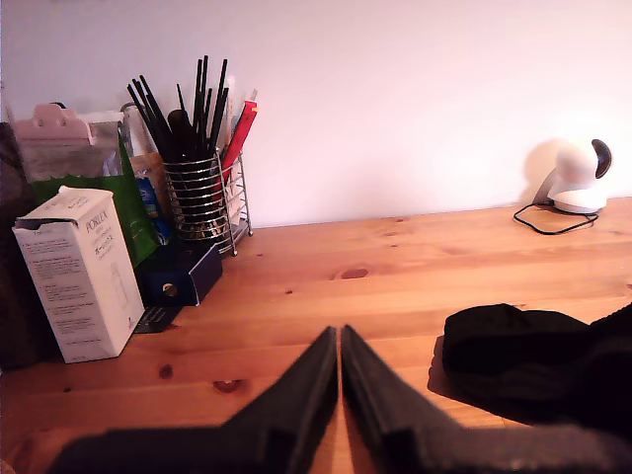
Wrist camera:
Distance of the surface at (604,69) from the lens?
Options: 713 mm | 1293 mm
713 mm
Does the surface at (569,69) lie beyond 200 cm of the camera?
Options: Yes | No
No
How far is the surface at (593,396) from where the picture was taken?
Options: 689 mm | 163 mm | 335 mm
335 mm
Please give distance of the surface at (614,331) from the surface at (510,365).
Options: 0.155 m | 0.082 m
0.082 m
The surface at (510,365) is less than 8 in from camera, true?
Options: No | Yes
No
